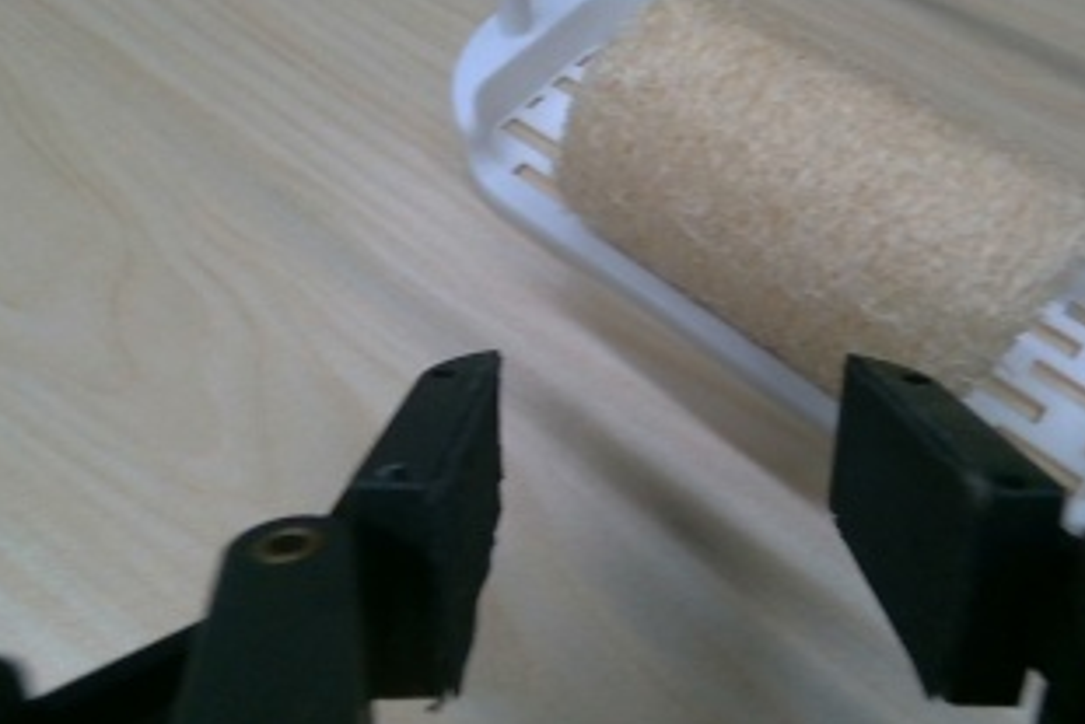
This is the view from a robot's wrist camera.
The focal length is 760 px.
[request] Is the beige loofah roll more than 0.1m wide, edge to edge?
[reply] No.
[request] What is the distance between the camera and the beige loofah roll?
[reply] Approx. 0.110m.
[request] Give me the longest visible dimension of the beige loofah roll.
[reply] Approx. 0.078m.
